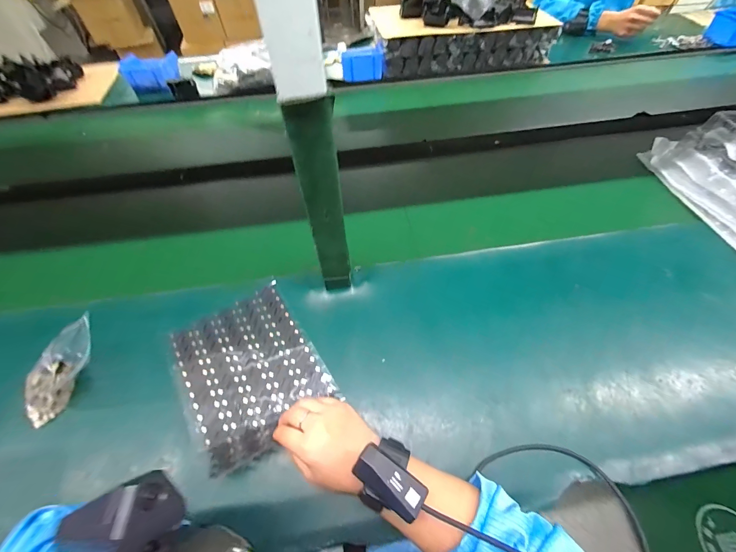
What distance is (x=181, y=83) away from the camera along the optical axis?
0.78m

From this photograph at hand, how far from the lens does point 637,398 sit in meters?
0.40

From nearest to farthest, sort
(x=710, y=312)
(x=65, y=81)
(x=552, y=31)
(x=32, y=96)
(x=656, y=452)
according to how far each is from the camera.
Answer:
(x=656, y=452)
(x=710, y=312)
(x=32, y=96)
(x=65, y=81)
(x=552, y=31)

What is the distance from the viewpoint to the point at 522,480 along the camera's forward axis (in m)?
0.34

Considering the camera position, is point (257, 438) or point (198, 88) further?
point (198, 88)

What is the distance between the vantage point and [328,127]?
27.2cm

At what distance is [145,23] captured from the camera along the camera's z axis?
1740mm

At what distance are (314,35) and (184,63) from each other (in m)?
0.88

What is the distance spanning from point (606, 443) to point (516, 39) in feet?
3.26

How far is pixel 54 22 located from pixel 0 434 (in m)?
1.94

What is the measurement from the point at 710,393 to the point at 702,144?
1.565 ft

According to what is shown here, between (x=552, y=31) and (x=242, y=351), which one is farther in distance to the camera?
(x=552, y=31)

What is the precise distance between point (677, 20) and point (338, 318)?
4.916 feet

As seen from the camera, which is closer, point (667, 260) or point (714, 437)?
point (714, 437)

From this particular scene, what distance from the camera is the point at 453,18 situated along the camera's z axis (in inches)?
33.21

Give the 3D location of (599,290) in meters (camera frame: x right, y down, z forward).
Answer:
(0.364, 0.023, 0.487)

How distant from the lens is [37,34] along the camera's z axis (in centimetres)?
131.7

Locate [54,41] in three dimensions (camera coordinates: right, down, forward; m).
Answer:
(-1.446, -1.082, 1.428)

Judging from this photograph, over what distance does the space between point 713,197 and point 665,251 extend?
6.36 inches

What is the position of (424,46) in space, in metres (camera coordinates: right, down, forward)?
(0.152, -0.620, 0.836)

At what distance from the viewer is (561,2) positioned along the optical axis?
3.343 ft

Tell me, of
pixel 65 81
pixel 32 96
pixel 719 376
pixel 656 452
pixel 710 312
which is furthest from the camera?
pixel 65 81

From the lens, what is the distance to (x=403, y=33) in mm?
803
